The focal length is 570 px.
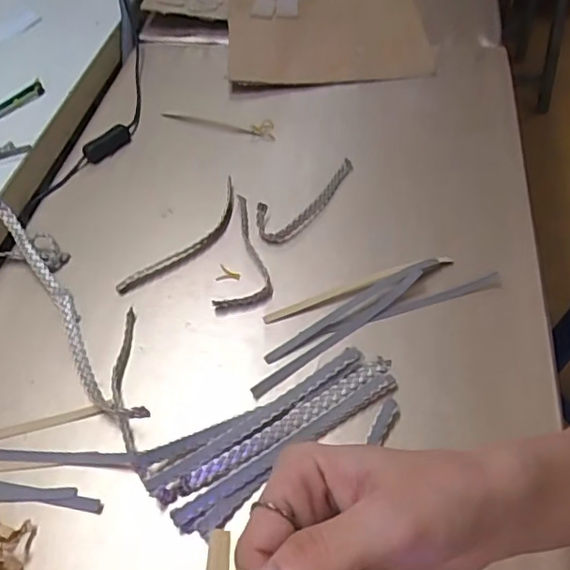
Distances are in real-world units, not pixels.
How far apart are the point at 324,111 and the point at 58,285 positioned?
0.37 metres

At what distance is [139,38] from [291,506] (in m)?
0.78

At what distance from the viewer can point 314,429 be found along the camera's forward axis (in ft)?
1.48

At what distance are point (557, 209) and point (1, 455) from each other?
4.841 ft

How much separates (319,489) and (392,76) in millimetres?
661

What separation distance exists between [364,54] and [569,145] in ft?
3.65

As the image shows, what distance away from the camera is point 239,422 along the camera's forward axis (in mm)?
452

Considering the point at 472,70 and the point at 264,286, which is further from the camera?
the point at 472,70

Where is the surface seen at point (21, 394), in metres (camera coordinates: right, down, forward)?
(-0.226, 0.093, 0.491)

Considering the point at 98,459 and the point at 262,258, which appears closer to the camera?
the point at 98,459

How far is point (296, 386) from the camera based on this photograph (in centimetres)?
46.9

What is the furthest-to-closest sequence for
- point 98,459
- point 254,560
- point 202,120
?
point 202,120
point 98,459
point 254,560

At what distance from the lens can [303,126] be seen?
68.7cm

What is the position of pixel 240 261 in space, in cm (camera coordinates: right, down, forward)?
(-4.3, -2.3, 55.9)

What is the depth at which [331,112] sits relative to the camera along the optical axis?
699mm

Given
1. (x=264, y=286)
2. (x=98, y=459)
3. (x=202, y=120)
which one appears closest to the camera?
(x=98, y=459)

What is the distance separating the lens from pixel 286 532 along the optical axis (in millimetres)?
208

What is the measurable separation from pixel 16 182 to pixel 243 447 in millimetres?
409

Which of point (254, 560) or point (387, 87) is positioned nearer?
point (254, 560)

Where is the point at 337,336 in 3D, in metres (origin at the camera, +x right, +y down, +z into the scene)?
(0.046, 0.045, 0.506)

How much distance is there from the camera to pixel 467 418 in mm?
457

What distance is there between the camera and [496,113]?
73.2 cm

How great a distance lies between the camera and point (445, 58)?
2.582 ft
